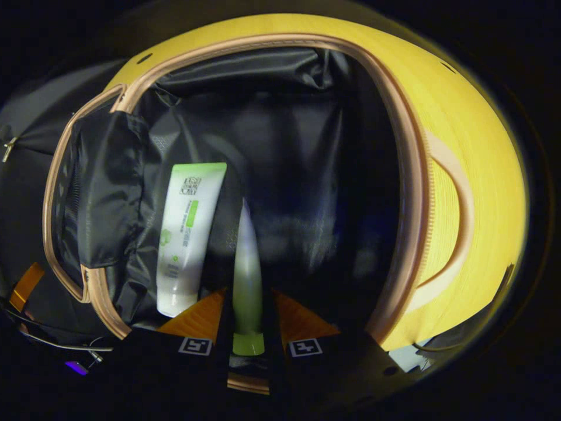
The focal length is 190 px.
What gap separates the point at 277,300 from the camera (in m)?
0.113

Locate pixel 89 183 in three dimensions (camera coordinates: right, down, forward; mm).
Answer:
(-148, -27, 87)

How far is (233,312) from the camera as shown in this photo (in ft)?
0.329

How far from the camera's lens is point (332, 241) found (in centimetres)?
13.5

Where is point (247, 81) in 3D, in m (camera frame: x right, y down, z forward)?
(-0.024, -0.141, 0.137)

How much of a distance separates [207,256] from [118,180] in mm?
111

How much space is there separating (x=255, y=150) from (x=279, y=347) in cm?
15.9

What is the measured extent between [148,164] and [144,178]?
0.056 ft

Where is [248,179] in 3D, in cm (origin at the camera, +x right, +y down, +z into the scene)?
(-2.6, -2.9, 14.9)

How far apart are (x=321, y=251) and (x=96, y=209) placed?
0.184m

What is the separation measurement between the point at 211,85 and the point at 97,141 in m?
0.128

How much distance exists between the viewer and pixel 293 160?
0.149 m

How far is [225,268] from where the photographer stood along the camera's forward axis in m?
0.134

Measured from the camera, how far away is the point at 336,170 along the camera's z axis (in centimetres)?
14.2

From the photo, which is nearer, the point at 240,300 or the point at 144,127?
the point at 240,300

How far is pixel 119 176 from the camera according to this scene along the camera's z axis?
4.51 inches

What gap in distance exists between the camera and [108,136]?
0.096 metres

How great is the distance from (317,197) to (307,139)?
5.8 cm

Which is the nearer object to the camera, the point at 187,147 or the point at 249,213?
the point at 249,213

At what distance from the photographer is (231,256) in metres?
0.137

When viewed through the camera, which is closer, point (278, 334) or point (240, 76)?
point (278, 334)
